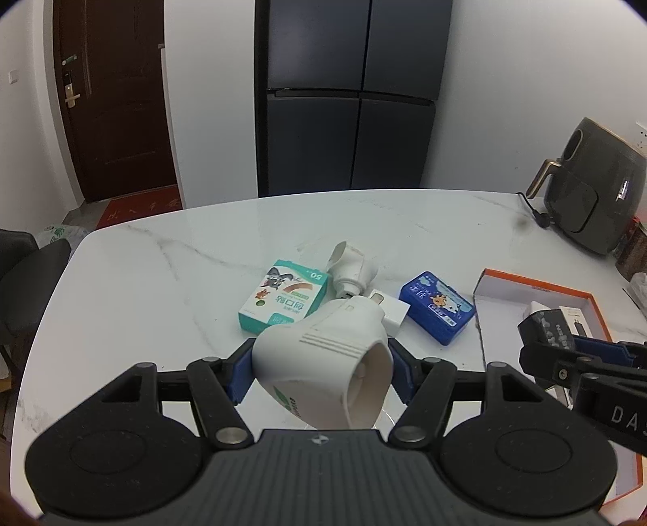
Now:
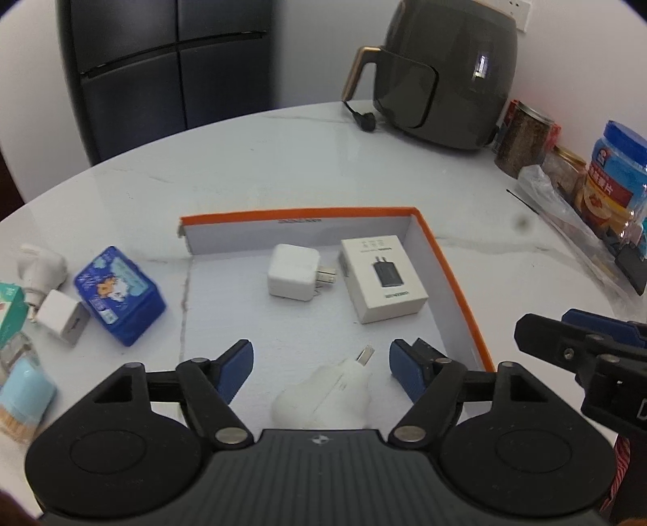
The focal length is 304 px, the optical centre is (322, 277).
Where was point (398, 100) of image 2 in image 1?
[567, 209]
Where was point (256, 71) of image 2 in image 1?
[420, 135]
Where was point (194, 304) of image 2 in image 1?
[484, 327]
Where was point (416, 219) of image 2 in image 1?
[590, 301]
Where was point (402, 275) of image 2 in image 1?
[586, 334]
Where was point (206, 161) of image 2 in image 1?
[450, 224]
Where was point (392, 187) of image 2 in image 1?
[565, 276]
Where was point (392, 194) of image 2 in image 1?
[566, 281]
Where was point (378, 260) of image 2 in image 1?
[575, 321]
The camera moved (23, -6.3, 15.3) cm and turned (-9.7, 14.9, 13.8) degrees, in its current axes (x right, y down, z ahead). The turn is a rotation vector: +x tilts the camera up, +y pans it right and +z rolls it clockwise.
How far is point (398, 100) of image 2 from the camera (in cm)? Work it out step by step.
Match in image 1: (567, 209)
Lens distortion: too large to triangulate
Depth ~ 45.3 cm
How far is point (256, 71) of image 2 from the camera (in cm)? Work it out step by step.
Match in image 1: (420, 135)
Lens distortion: too large to triangulate
Depth ~ 108.4 cm
